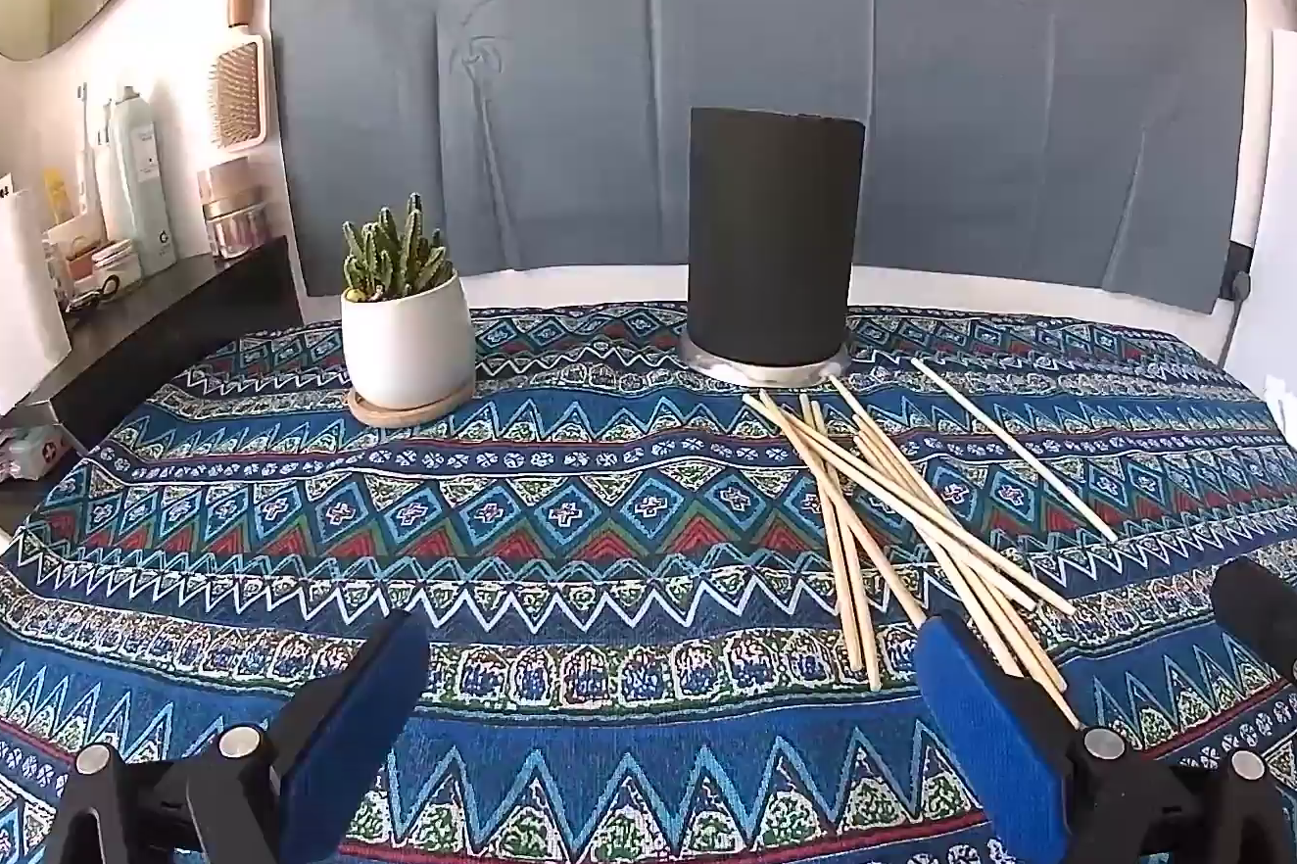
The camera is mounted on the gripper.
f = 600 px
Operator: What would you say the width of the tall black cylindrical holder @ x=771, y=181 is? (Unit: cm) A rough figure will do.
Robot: approx. 10 cm
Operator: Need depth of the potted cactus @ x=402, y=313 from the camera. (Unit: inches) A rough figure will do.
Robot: approx. 11 in
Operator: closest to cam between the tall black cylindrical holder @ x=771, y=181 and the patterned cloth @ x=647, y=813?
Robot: the patterned cloth
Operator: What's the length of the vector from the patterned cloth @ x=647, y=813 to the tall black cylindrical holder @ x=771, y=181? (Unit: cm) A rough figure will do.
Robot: approx. 30 cm
